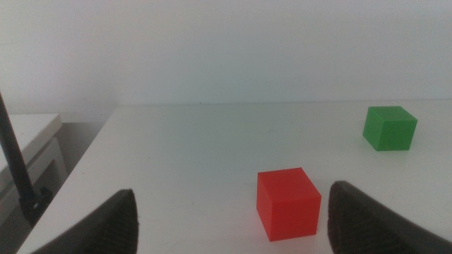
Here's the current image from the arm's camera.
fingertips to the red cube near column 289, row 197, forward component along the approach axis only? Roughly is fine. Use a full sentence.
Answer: The approach depth from the fingertips to the red cube near column 289, row 197 is about 7 inches.
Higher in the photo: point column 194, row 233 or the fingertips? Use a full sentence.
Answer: The fingertips are higher in the photo.
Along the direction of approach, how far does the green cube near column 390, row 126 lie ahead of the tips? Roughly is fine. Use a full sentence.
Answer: For the fingertips to be even with the green cube near column 390, row 126, the arm must advance 13 inches.
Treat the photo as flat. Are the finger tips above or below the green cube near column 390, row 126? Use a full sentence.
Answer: In the photo, the finger tips are below the green cube near column 390, row 126.
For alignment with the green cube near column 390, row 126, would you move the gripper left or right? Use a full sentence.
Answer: For alignment with the green cube near column 390, row 126, the direction of travel is right.
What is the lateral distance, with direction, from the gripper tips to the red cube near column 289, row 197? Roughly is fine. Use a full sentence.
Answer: Measured left/right from the fingertips, the red cube near column 289, row 197 sits 2 inches right.
